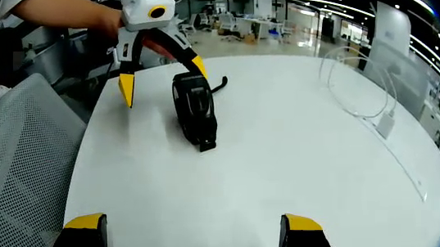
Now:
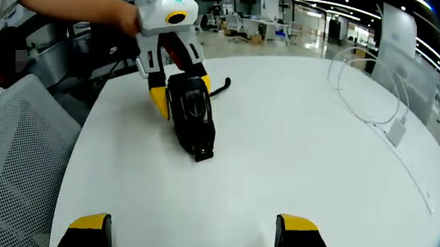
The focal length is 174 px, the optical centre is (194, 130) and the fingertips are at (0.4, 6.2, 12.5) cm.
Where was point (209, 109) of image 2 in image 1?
[211, 104]
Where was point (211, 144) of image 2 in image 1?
[214, 136]
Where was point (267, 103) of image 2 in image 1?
[262, 99]
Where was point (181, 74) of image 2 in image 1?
[186, 73]
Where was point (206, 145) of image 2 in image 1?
[209, 137]
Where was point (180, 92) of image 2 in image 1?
[186, 89]
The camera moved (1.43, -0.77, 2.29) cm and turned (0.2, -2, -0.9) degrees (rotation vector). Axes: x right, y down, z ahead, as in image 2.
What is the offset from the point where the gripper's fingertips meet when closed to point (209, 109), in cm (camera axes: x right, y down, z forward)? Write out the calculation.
In image 1: (211, 104)
Lens distortion: small
Without the rotation = (211, 104) rotated by (-0.2, 2, 0.9) degrees = (218, 105)
Shift in x = 218 − 209 = 9 px, too small to triangulate
Depth ≈ 20.3 cm
Right of the camera = (x − centre x) × depth ÷ focal length = (209 − 194) × 20.3 ÷ 174 = 1.8 cm
Down from the camera = (y − centre y) × depth ÷ focal length = (109 − 130) × 20.3 ÷ 174 = -2.5 cm
Offset = (right, down, depth) − fingertips = (1.8, -2.5, 20.3) − (0.4, 6.2, 12.5) = (1.4, -8.7, 7.8) cm
Is that point where the fingertips would close? no
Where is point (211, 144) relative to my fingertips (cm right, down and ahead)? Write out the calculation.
In image 1: (214, 136)
Lens distortion: small
Without the rotation = (214, 136) rotated by (-0.2, 2, 0.9) degrees = (220, 137)
Shift in x = 220 − 211 = 9 px, too small to triangulate
Depth ≈ 21.0 cm
Right of the camera = (x − centre x) × depth ÷ focal length = (211 − 194) × 21.0 ÷ 174 = 2.1 cm
Down from the camera = (y − centre y) × depth ÷ focal length = (144 − 130) × 21.0 ÷ 174 = 1.7 cm
Offset = (right, down, depth) − fingertips = (2.1, 1.7, 21.0) − (0.4, 6.2, 12.5) = (1.7, -4.5, 8.5) cm
Is that point where the fingertips would close? no
